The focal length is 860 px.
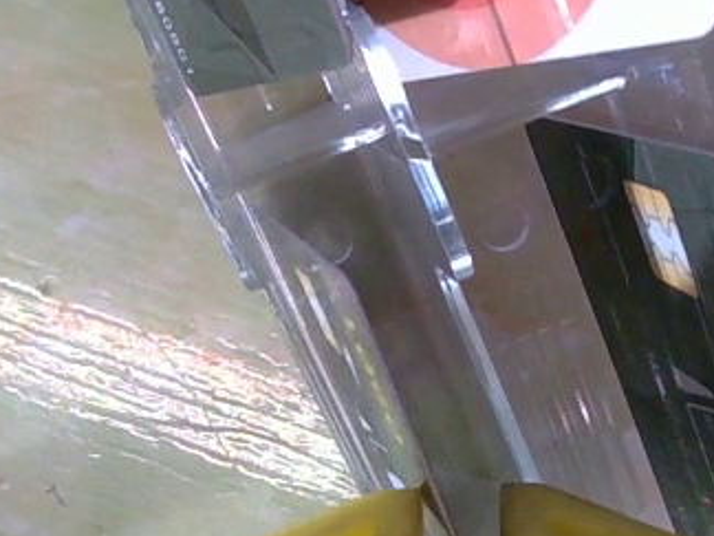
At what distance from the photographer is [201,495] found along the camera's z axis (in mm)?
149

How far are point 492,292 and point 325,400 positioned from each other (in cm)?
3.2

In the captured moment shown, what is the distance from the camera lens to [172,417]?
0.473 feet

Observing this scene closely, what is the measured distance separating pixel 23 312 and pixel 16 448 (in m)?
0.02

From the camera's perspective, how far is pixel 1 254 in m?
0.14

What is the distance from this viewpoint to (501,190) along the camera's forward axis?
128 millimetres

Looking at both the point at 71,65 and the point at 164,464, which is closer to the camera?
the point at 71,65

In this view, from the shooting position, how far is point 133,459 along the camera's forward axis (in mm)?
147

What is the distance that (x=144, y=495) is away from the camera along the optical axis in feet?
0.49

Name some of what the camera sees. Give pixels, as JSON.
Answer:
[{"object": "clear rack", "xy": [397, 135]}]

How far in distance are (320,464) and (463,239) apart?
4.6 centimetres

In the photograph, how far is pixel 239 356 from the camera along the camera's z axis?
0.14 metres

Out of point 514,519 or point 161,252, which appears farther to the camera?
point 161,252

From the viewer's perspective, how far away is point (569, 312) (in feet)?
0.44

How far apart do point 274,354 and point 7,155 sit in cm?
5.0

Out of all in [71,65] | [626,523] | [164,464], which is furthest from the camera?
[164,464]

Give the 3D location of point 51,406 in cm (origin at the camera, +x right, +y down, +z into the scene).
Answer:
(-4.8, 2.2, 14.4)

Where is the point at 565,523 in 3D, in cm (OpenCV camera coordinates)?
(2.0, 2.4, 8.1)
